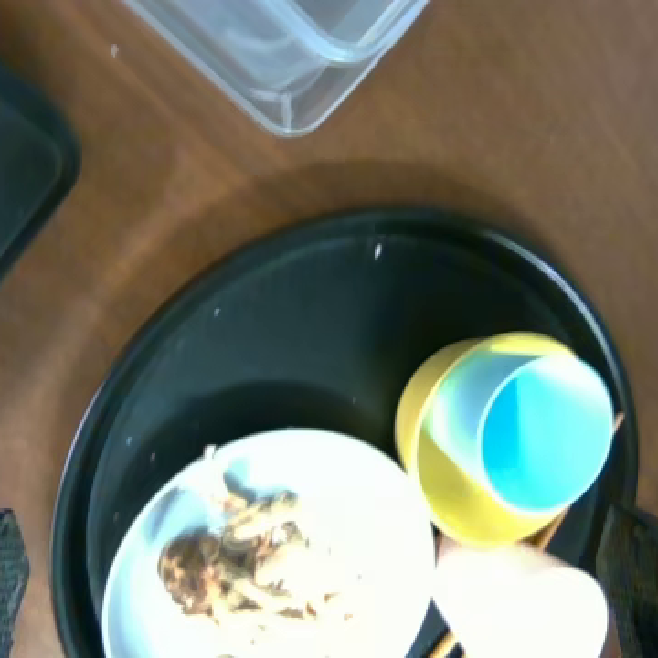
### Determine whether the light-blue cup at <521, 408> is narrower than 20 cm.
Yes.

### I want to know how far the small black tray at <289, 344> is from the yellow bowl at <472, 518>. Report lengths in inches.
~5.5 in.

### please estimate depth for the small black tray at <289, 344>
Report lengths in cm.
~32.5 cm.

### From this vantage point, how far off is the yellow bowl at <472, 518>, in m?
~0.326 m.

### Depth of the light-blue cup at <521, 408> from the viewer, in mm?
~335 mm.

